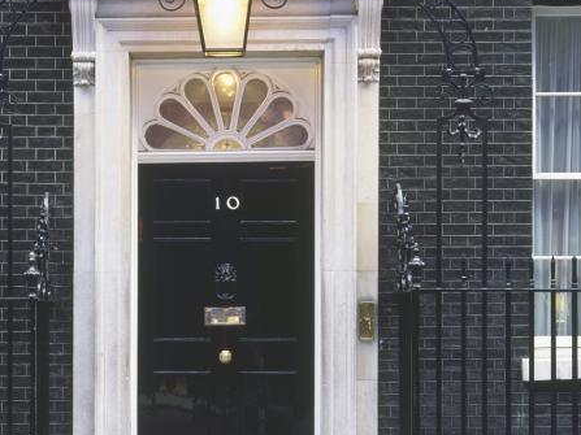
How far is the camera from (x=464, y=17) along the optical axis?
8.43m

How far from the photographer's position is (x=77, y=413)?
27.4ft

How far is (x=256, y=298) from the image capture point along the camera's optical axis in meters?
8.70

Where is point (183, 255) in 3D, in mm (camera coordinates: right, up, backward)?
(-670, -237, -8670)

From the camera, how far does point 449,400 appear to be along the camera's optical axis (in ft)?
27.9

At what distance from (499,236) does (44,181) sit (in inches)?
111

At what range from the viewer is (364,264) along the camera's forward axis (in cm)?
840

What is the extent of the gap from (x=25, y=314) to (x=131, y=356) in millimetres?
712

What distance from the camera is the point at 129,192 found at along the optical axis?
27.9ft

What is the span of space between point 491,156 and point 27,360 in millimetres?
3115

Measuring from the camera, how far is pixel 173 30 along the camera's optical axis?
833 centimetres

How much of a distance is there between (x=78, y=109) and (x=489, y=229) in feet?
8.60

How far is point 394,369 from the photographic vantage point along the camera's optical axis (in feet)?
27.9

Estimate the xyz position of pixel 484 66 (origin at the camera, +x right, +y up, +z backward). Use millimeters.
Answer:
(1191, 929, -8539)

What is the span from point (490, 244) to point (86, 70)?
2695 mm

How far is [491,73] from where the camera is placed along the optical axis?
8.56 metres

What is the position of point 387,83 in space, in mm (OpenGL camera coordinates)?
(599, 824, -8507)

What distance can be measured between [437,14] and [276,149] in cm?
130
